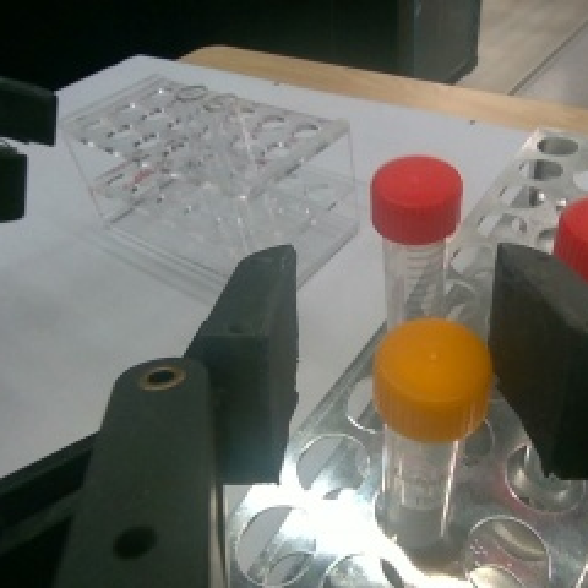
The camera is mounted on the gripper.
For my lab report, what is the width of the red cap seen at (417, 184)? roughly 1.9 centimeters
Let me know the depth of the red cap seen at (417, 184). 12.0 centimeters or so.
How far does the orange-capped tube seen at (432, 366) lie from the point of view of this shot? The camera is 9.2 centimeters from the orange-capped tube seen at (432, 366).
